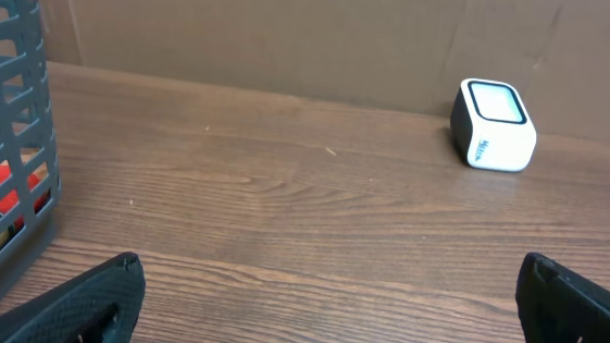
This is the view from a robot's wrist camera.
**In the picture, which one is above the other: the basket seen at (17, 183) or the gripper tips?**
the basket seen at (17, 183)

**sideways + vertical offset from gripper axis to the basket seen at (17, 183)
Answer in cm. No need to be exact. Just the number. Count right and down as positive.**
[-19, 4]

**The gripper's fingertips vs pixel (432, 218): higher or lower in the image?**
lower

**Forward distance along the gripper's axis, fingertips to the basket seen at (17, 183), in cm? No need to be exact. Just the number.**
12

